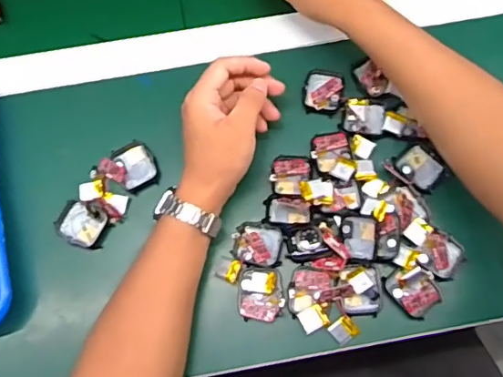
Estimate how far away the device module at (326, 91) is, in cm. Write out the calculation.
Endpoints: (323, 70), (323, 113)
True size: about 4.2 cm
Size in pixels = 113 - 70 = 43 px
Focal length: about 510 px
Distance from the camera = focal length * true size / size in pixels = 510 * 4.2 / 43 = 49.8 cm
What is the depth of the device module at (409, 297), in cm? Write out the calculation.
Endpoints: (394, 270), (429, 309)
True size: about 4.7 cm
Size in pixels = sqrt((429 - 394)^2 + (309 - 270)^2) = 52 px
Distance from the camera = focal length * true size / size in pixels = 510 * 4.7 / 52 = 46.1 cm
